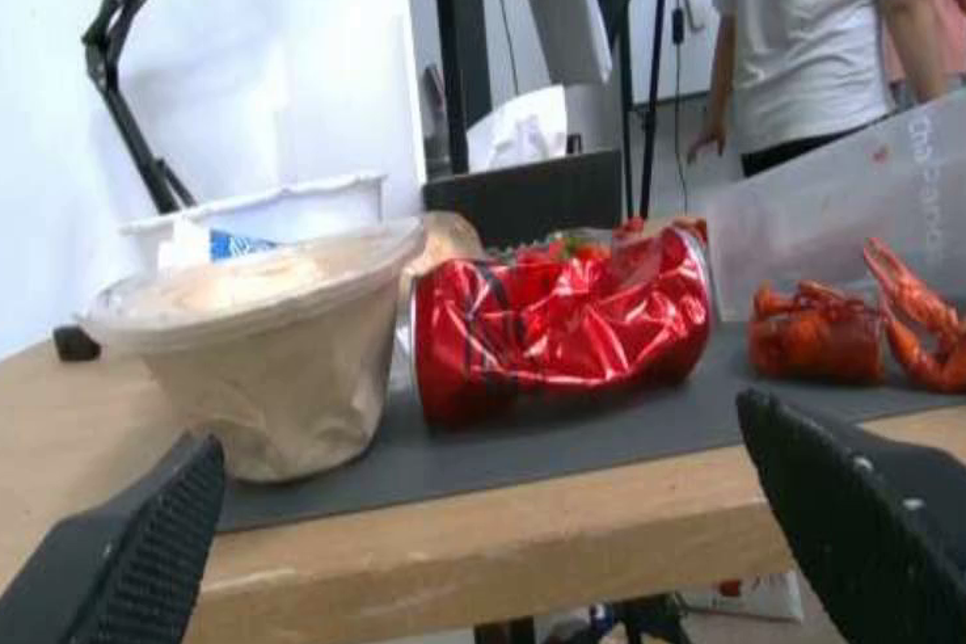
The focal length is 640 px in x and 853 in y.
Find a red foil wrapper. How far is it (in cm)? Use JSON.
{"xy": [591, 323], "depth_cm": 28.1}
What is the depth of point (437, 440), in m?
0.28
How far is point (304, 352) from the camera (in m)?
0.23
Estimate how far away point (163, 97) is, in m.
0.81
